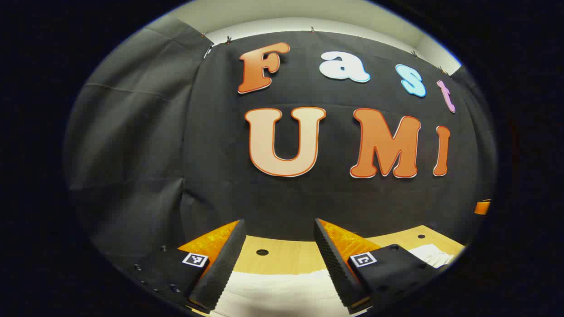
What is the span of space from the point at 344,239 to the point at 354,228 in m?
0.584

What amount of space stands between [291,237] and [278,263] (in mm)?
162

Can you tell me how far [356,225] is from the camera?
0.523 m

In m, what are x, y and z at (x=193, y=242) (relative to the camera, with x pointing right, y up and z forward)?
(-0.071, -0.076, 0.082)

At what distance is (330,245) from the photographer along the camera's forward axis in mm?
87

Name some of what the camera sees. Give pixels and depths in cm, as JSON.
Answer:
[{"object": "wooden table", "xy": [284, 256], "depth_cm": 47.9}]

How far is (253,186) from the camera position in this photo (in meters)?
0.571

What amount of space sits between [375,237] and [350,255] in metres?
0.718

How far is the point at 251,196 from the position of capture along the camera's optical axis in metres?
0.573

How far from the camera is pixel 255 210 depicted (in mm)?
574

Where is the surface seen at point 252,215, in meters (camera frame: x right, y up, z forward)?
(-0.128, -0.283, 0.577)

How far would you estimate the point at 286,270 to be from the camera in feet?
1.257

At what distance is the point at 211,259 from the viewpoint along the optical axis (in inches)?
2.58

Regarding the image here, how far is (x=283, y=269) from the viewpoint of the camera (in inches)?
15.35

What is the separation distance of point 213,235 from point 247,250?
1.860ft
